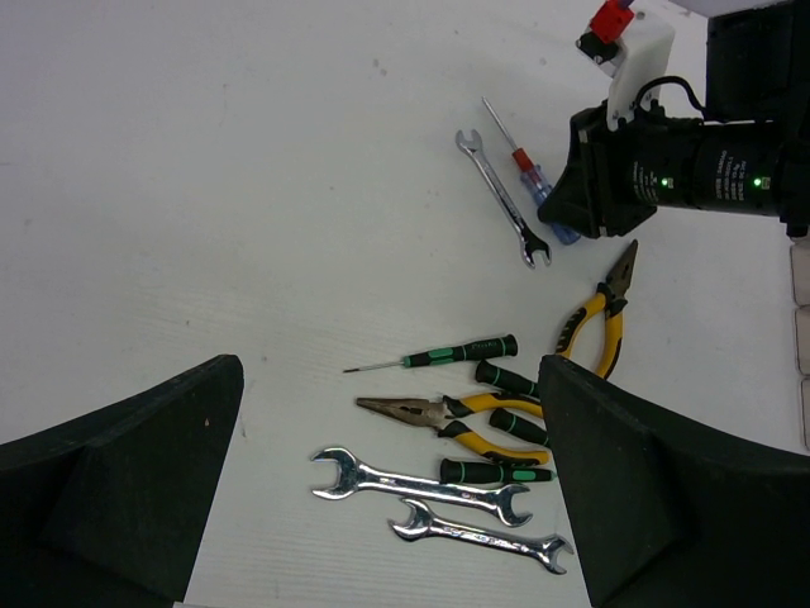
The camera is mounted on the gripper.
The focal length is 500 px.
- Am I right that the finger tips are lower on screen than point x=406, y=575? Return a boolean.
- False.
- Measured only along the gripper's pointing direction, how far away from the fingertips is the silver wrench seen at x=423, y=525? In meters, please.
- It's 0.029 m.
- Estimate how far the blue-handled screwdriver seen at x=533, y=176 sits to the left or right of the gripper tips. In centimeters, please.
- 12.4 cm right, more or less.
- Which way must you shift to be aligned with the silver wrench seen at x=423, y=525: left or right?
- Going by the photo, right.
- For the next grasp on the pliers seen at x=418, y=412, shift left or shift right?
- Right, as far as I can tell.
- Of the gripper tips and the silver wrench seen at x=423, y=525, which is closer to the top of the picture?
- The gripper tips are closer to the top edge than the silver wrench seen at x=423, y=525.
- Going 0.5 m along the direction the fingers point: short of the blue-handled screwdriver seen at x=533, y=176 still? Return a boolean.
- False
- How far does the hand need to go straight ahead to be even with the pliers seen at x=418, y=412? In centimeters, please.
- I'd say 10.1 cm.
